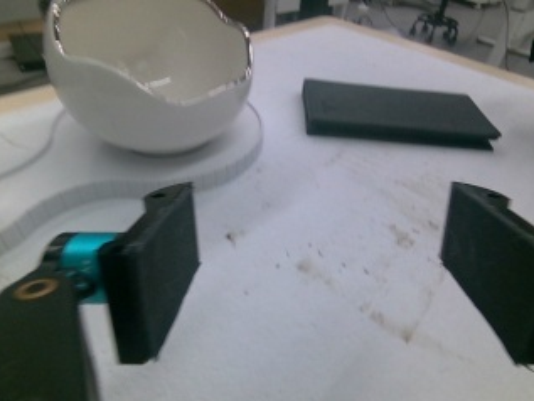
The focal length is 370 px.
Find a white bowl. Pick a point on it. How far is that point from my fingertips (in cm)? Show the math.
Where the fingertips would meet: at (321, 222), depth: about 11.2 cm
White bowl: at (150, 58), depth: about 30.4 cm
Forward = object depth - fingertip depth = 30.4 - 11.2 = 19.2 cm
Right of the fingertips: about -12.4 cm
Down from the fingertips: about -12.7 cm
Straight-line distance = sqrt(forward^2 + right^2 + down^2) = sqrt(19.2^2 + (-12.4)^2 + (-12.7)^2) = 26.1 cm
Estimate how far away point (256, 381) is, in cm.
16.3
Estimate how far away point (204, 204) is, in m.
0.254
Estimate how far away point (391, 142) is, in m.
0.359
